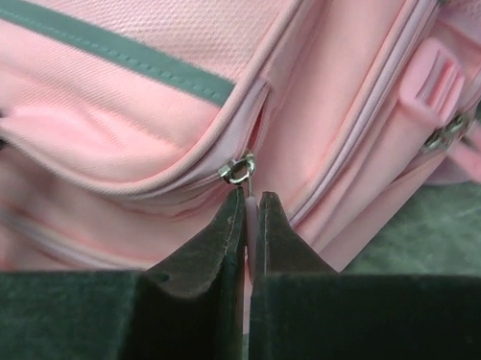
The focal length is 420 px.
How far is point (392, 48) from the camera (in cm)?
16.5
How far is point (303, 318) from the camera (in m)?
0.031
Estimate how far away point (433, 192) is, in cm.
26.0
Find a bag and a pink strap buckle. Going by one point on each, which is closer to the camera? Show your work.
Bag: pixel (189, 54), depth ≈ 14.5 cm
Pink strap buckle: pixel (433, 81), depth ≈ 18.0 cm
Comparison: 14.5 < 18.0
Closer: bag
